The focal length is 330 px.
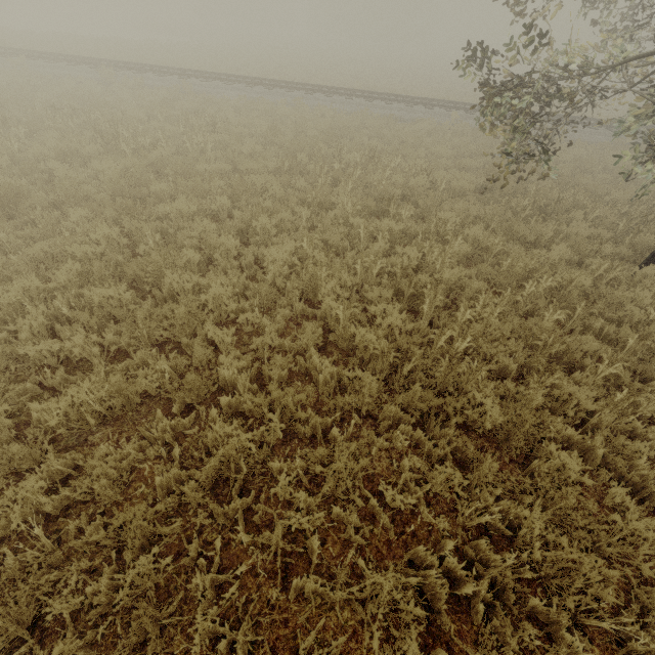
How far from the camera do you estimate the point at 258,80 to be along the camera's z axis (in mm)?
18891

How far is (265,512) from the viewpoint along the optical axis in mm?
3492

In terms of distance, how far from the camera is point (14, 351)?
170 inches

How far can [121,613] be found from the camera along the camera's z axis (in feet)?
9.29

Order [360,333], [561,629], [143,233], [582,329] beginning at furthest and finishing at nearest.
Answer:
[143,233], [582,329], [360,333], [561,629]

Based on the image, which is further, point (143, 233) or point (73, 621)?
point (143, 233)

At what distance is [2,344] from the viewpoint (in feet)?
15.3

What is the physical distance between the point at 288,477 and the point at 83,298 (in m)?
4.69

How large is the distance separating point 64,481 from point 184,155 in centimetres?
1022

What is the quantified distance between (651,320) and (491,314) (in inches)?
126

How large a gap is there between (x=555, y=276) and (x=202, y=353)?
22.1 ft

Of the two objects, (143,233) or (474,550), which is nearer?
(474,550)

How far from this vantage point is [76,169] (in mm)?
8867

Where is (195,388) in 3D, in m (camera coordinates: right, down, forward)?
(-1.67, 0.77, 4.15)

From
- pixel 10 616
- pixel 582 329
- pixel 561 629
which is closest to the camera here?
pixel 10 616

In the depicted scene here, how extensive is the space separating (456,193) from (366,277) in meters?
5.76

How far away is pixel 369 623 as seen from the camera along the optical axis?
9.57ft

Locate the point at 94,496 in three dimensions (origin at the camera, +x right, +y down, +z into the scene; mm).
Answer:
(-2461, 1790, 3461)

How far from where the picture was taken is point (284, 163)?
961cm

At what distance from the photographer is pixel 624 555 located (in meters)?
3.49

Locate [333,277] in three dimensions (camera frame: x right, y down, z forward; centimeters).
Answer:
(10, -87, 575)

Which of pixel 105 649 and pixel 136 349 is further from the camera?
pixel 136 349
